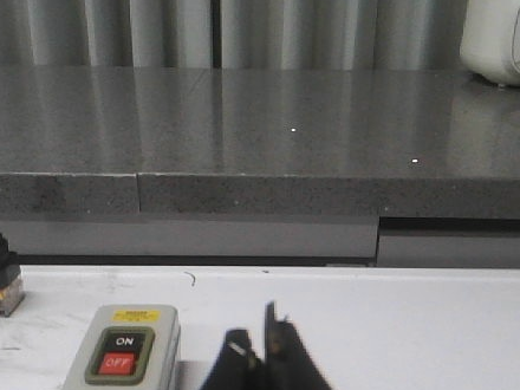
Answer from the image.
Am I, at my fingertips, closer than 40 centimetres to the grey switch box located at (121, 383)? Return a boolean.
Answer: True
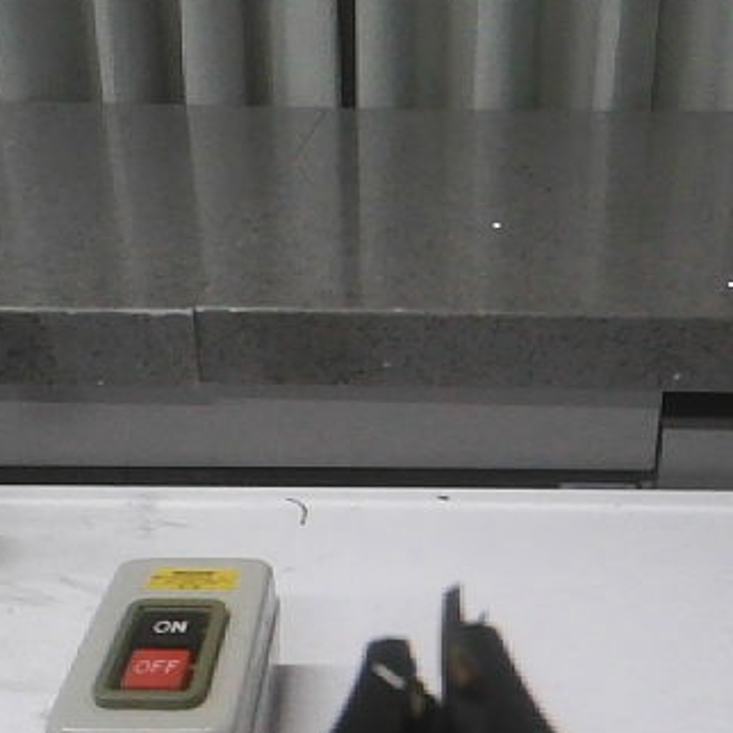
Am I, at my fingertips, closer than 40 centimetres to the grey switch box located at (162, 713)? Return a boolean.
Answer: True
